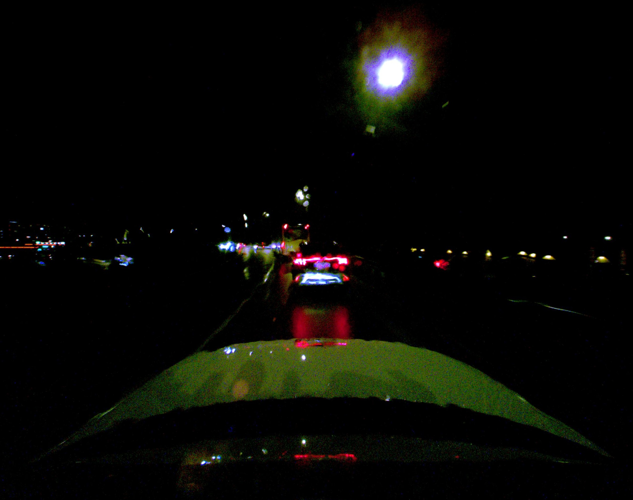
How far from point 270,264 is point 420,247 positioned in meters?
10.8

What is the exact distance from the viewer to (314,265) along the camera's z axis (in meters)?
7.02

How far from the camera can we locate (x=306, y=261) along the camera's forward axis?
701 centimetres

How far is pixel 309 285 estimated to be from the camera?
6.99 m

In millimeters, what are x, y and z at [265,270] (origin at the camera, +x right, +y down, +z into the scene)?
(-2857, 1121, 14363)

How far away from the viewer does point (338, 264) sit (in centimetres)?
704

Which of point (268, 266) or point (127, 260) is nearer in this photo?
point (127, 260)

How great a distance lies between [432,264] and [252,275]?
762 cm

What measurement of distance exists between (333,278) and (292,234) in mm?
15355

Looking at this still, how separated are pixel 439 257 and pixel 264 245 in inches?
2020

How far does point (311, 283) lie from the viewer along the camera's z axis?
700cm

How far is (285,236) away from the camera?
21949 mm

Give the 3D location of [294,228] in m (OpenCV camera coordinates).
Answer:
(-1.89, -1.82, 22.09)

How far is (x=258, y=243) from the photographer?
57568mm

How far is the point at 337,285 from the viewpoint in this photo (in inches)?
278

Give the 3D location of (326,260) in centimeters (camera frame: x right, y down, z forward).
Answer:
(26, 29, 708)

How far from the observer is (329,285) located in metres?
6.99

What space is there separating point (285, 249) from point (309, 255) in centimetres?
1514

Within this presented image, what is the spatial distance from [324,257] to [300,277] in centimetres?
83
